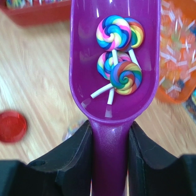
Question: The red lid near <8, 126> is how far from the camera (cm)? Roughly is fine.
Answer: about 39 centimeters

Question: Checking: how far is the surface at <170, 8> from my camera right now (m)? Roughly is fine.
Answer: about 0.42 meters

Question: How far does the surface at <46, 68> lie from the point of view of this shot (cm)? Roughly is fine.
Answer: about 40 centimeters

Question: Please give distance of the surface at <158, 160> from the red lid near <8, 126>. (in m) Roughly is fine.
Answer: about 0.37 meters

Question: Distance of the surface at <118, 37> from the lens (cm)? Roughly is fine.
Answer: about 12 centimeters

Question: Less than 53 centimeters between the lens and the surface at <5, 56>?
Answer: yep

